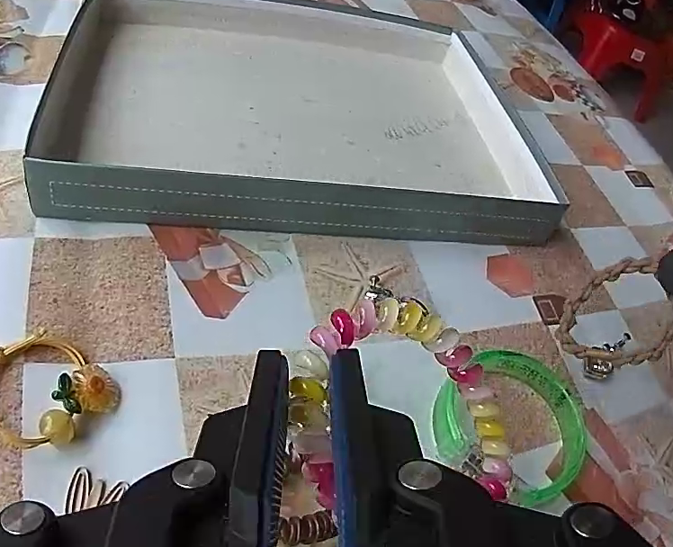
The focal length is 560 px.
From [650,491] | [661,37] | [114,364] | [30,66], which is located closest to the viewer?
[114,364]

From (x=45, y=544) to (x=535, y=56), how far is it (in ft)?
1.876

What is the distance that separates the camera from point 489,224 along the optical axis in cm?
29.9

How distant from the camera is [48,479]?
6.74 inches

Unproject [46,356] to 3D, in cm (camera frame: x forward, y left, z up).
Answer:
(20.0, 11.6, -3.6)

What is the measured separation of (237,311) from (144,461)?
3.13 inches

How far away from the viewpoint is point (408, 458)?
0.088 m

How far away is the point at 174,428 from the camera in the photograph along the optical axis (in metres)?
0.200

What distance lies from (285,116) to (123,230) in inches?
5.21

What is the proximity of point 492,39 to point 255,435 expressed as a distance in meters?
0.528

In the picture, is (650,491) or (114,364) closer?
(114,364)

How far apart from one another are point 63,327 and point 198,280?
65 millimetres

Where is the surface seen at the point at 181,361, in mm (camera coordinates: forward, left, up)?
(218, 62, -36)

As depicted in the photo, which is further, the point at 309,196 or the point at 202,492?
the point at 309,196

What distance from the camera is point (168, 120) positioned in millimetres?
305

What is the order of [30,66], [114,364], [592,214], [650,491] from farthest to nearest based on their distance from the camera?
[592,214] > [30,66] > [650,491] > [114,364]

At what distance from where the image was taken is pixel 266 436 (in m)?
0.088

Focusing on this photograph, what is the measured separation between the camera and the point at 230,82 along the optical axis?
1.127 feet

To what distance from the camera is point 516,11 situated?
1.977 ft

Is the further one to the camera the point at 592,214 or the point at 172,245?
the point at 592,214

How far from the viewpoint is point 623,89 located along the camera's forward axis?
6.470ft

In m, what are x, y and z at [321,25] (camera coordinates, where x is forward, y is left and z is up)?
(0.401, 0.010, 0.192)

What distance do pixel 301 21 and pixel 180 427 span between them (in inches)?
12.66
